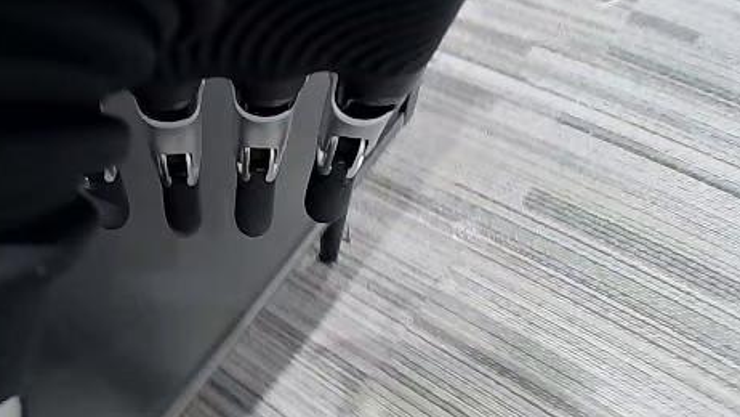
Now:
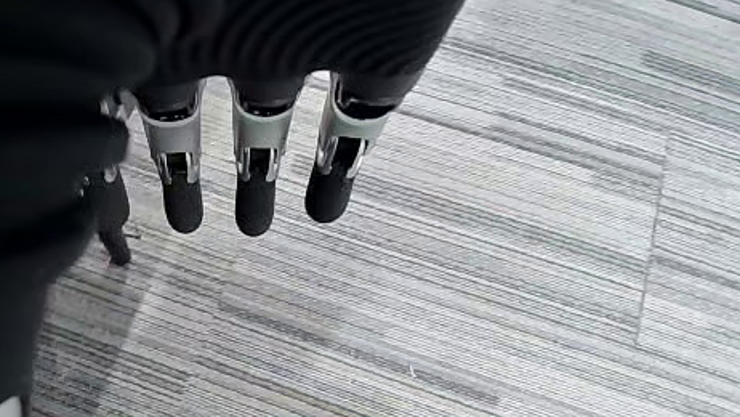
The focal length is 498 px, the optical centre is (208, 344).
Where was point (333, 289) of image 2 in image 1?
[544, 330]
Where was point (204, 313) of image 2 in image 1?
[397, 323]
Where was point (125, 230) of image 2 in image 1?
[342, 232]
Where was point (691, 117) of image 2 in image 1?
out of view
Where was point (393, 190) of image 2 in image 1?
[642, 243]
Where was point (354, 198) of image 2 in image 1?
[593, 243]
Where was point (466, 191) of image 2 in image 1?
[732, 262]
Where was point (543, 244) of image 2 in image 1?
out of view
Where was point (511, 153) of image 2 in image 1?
out of view
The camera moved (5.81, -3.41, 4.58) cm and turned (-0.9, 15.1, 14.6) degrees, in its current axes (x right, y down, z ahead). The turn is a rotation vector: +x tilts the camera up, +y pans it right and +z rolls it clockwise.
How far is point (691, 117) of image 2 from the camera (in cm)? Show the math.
Same point in image 1: out of view, so can't triangulate
Depth by eye: about 60.4 cm
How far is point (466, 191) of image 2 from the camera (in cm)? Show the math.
Same point in image 1: (732, 262)
Lens distortion: too large to triangulate
Depth by eye: about 60.1 cm
